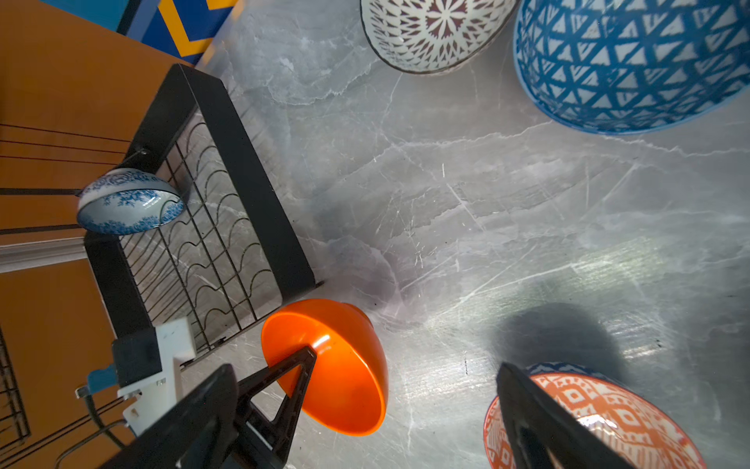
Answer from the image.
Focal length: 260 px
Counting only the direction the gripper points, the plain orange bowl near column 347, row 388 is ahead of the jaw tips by 3 in.
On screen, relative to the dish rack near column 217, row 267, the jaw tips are lower.
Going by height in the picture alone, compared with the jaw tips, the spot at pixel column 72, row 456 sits lower.
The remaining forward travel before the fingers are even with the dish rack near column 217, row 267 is 10 in.
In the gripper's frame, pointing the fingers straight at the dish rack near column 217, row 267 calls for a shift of 8 in left and 5 in down.
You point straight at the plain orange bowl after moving 1 in left and 5 in down.
